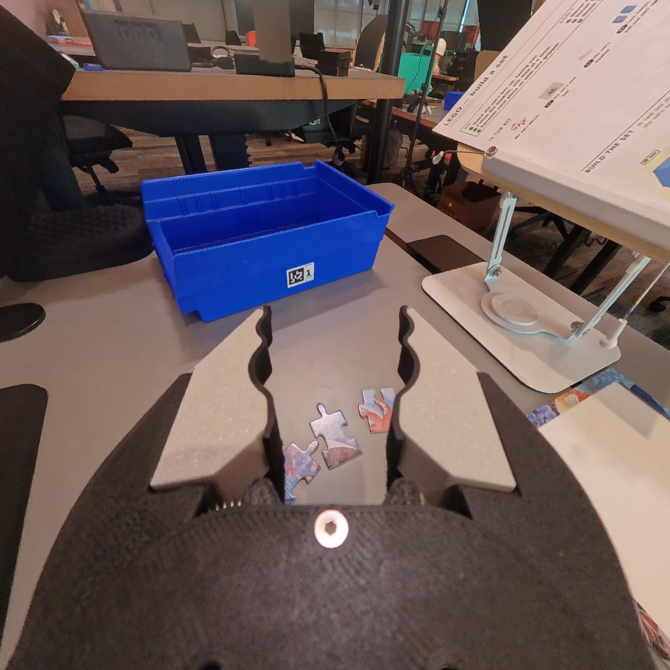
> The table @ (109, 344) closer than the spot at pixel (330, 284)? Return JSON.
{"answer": true}
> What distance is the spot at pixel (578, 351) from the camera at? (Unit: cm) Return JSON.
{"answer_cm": 34.9}
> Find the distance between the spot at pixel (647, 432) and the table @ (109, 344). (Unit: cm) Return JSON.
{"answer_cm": 57.8}
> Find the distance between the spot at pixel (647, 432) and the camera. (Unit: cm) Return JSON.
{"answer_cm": 28.1}
